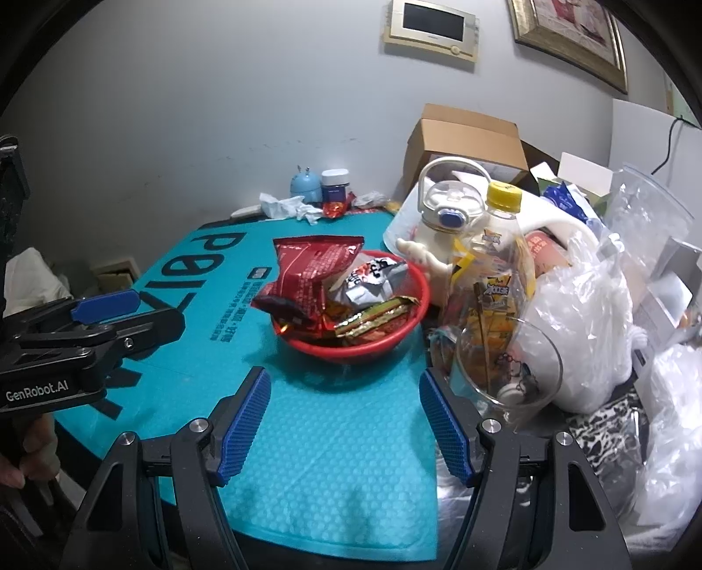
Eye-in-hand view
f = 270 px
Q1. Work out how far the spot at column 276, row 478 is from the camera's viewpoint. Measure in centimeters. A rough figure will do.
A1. 20

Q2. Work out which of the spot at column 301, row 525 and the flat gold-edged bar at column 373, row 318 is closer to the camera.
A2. spot at column 301, row 525

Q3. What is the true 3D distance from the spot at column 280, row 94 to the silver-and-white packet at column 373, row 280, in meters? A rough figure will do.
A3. 0.61

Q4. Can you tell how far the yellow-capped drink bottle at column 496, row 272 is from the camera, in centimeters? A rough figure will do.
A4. 18

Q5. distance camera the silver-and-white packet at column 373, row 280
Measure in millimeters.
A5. 249

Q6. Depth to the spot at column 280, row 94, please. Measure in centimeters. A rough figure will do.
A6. 53

